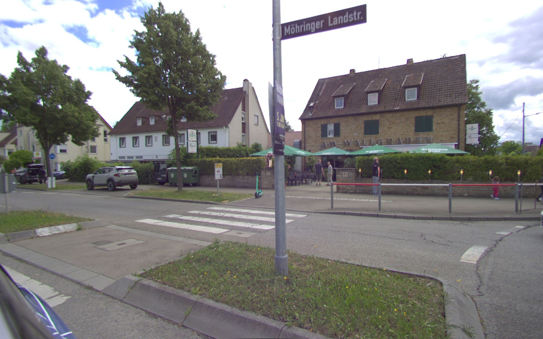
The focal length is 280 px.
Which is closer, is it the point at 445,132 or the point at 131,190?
the point at 131,190

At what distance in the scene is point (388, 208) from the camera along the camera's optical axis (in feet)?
31.9

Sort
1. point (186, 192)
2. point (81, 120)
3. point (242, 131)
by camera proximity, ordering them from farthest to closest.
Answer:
point (242, 131) → point (81, 120) → point (186, 192)

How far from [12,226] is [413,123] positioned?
90.2 feet

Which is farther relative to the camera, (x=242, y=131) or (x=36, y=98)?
(x=242, y=131)

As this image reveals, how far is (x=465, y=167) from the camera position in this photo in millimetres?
12695

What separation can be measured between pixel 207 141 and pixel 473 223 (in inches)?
1178

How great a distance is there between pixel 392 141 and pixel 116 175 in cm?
2322

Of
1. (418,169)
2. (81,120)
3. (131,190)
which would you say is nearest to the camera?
(418,169)

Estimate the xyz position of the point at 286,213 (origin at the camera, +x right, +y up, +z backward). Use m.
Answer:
(0.63, -1.46, -9.47)

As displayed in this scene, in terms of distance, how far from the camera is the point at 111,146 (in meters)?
41.5

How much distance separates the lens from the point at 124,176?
18828 mm

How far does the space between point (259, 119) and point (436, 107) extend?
70.7ft

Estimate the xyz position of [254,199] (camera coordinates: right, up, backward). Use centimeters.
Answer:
(-60, -135, -1287)

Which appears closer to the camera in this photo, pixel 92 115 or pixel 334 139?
pixel 92 115

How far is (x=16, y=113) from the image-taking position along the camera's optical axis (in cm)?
2170

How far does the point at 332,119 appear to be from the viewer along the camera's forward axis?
97.2ft

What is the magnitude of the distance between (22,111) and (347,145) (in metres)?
27.4

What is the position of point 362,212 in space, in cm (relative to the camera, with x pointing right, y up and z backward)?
(302, -137, -896)

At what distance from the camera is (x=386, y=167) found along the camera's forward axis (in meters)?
14.3

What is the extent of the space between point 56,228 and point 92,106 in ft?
77.7

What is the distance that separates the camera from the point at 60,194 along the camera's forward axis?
1712 cm

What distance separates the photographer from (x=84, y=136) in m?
24.1
